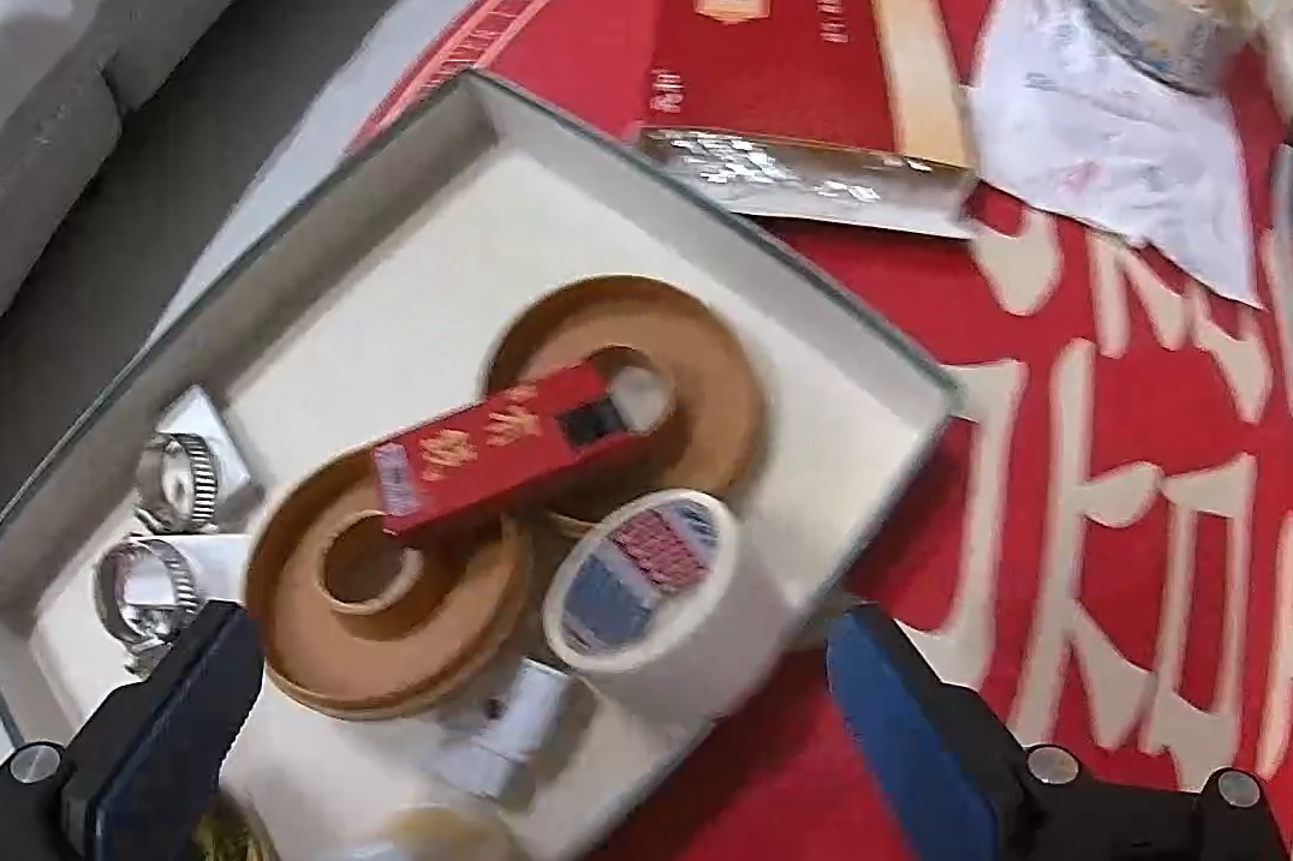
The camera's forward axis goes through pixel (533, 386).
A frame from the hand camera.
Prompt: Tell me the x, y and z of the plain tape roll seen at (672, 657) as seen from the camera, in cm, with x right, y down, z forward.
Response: (2.7, 5.4, 14.8)

